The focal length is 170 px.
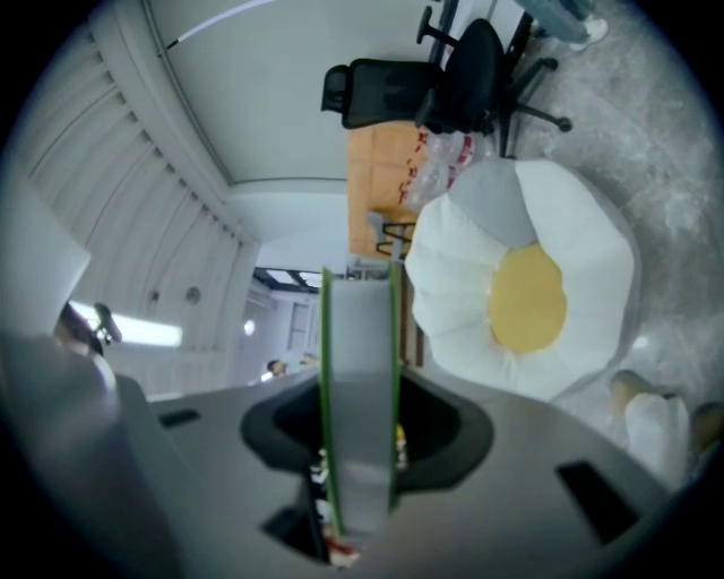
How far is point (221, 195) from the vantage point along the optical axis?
1.534 m

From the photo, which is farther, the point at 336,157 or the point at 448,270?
the point at 336,157

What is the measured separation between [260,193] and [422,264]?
6.362 feet

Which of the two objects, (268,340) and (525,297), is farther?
(268,340)

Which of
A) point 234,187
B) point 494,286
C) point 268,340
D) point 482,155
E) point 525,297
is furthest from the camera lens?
point 268,340

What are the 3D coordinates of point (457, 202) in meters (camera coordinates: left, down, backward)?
(-0.311, -0.283, -0.508)

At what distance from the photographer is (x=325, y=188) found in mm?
1631

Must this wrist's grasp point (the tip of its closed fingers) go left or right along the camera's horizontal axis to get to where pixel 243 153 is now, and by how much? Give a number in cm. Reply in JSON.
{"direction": "left", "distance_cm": 125.0}

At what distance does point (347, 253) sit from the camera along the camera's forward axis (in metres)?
2.814

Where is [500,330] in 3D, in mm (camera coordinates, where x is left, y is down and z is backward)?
(-507, 171, -536)

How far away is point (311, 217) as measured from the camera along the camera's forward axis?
6.552ft

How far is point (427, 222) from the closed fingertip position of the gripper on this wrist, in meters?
0.623

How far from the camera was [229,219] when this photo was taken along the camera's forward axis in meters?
1.886

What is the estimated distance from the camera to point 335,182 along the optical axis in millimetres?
1646

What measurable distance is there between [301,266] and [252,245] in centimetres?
114.7

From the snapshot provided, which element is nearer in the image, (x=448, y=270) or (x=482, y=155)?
(x=448, y=270)

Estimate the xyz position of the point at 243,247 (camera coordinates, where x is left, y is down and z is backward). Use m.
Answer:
(2.072, -0.653, -2.476)

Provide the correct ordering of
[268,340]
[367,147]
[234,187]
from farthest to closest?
[268,340] > [234,187] > [367,147]

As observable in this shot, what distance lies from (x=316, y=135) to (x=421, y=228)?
4.501 ft

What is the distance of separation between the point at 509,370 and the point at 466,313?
277mm

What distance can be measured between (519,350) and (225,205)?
2953mm

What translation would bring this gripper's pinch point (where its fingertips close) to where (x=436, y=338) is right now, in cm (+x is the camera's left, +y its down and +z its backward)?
(-31.7, 18.3, -60.2)

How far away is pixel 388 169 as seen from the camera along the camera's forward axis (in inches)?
48.98

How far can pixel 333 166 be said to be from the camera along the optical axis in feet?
4.884

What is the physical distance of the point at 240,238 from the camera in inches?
91.69

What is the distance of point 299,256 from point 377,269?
1496 mm

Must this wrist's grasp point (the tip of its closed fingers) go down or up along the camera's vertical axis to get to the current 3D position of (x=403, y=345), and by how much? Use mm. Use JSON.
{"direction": "down", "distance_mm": 698}
